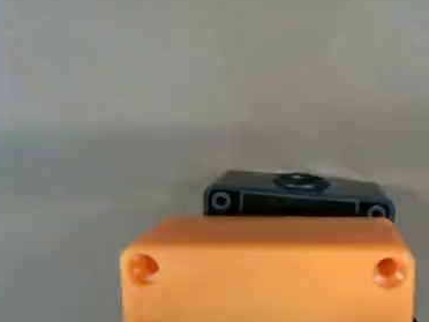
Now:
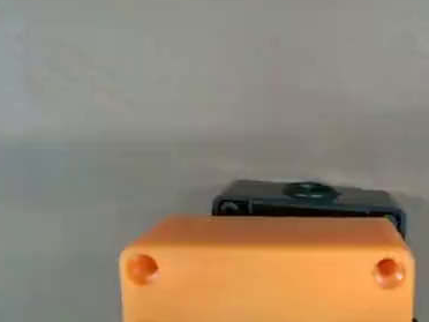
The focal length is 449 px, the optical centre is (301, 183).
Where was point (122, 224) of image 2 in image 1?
[114, 217]
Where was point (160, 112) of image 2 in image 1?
[151, 105]
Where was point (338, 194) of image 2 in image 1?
[328, 185]
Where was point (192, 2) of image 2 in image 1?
out of view
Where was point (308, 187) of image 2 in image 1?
[298, 178]
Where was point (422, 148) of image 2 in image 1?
[412, 140]
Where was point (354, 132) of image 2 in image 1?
[345, 124]
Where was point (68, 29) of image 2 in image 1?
[58, 21]
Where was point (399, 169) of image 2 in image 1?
[389, 160]
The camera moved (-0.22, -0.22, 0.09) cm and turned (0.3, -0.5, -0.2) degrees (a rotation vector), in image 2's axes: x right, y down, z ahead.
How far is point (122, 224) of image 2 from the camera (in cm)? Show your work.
In image 1: (114, 217)
Lens distortion: small
Corrected for the turn = (114, 217) rotated by (-0.3, 0.5, 0.2) degrees = (118, 219)
Disparity in y = 219 - 224 = -5 px, too small to triangulate
Depth ≈ 19.5 cm
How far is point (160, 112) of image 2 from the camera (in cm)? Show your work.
In image 1: (151, 105)
Lens distortion: small
Corrected for the turn = (151, 105) rotated by (-0.3, 0.5, 0.2) degrees = (156, 107)
Disparity in y = 107 - 112 = -5 px, too small to triangulate
Depth ≈ 18.6 cm
